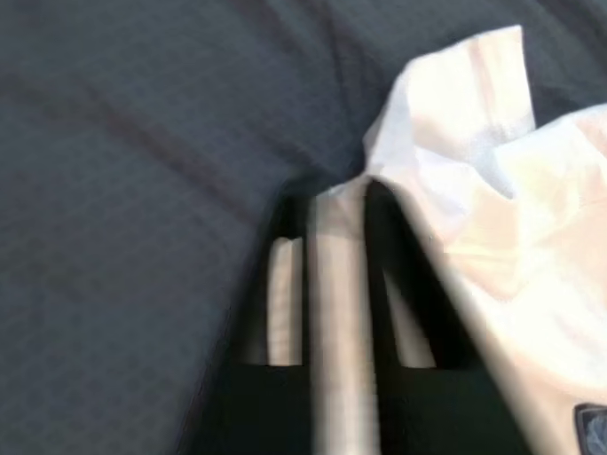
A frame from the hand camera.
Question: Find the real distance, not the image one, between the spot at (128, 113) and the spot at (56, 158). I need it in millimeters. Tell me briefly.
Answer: roughly 32 millimeters

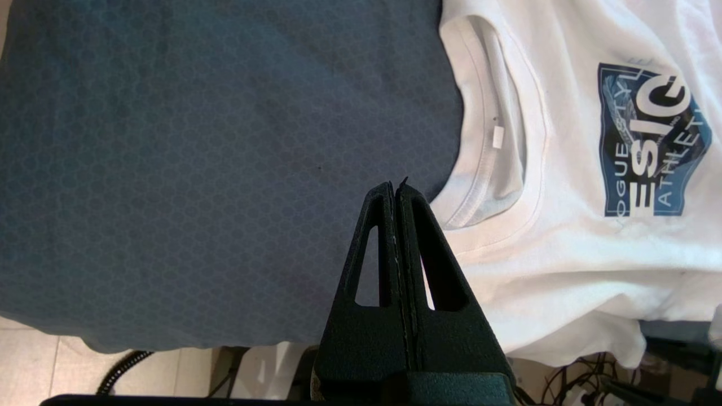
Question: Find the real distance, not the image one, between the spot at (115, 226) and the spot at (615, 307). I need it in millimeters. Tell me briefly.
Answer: roughly 414 millimeters

